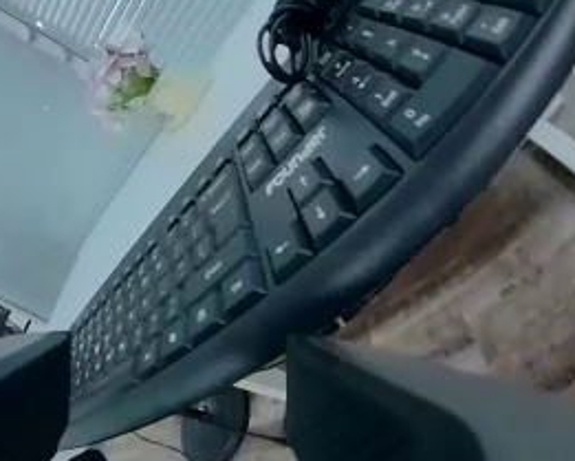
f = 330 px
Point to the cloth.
Not found
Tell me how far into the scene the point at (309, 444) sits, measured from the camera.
8.6 cm
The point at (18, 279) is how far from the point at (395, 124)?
133.2 cm
